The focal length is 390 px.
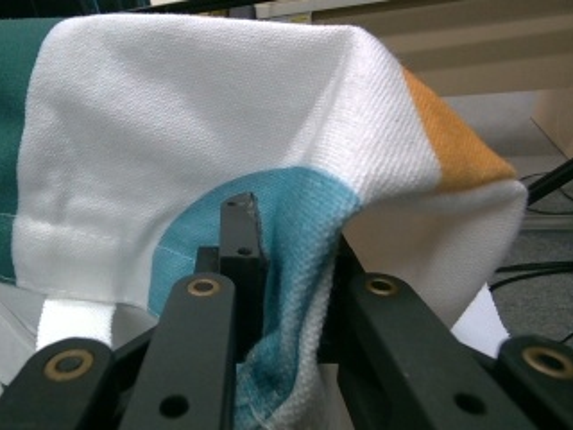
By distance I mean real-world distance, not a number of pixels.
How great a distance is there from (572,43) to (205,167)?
163.6cm

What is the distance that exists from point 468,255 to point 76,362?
0.09 m

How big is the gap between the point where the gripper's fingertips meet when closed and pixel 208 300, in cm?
4.7

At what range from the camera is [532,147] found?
1.75 meters

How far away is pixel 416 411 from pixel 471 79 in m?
1.62

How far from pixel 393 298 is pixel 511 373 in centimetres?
2.0

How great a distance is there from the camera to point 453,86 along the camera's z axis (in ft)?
4.83

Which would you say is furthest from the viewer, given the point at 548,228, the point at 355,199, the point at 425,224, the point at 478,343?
the point at 548,228

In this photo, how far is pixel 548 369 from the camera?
59 millimetres

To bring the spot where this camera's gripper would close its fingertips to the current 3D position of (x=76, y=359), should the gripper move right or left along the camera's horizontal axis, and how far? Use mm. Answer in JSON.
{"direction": "left", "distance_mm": 28}

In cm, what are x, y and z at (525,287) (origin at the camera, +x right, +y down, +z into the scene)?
(66.2, 20.2, 115.0)

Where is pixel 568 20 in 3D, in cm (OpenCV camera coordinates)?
(88.2, -61.3, 131.3)

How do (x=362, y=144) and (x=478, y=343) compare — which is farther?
(x=478, y=343)

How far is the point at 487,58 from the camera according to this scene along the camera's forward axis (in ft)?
4.61

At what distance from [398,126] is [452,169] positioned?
0.58 inches

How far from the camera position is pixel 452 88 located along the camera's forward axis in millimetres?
1477

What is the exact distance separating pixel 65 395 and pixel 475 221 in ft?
0.30

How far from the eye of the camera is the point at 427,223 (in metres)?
0.10

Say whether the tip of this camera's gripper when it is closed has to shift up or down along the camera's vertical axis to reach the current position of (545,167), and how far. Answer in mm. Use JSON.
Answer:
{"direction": "up", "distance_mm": 192}

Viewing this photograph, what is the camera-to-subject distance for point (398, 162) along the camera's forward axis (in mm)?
79

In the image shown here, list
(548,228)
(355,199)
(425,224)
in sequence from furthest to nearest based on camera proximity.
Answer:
(548,228) > (425,224) > (355,199)

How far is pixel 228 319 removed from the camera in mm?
63

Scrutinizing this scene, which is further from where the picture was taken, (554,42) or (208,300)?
(554,42)

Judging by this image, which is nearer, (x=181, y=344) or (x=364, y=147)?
(x=181, y=344)

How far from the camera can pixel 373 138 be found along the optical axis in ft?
0.26

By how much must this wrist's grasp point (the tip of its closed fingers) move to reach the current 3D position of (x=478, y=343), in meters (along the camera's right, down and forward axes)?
(0.109, 0.065, 0.115)

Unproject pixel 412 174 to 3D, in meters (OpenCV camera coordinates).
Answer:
(0.025, -0.008, 0.080)
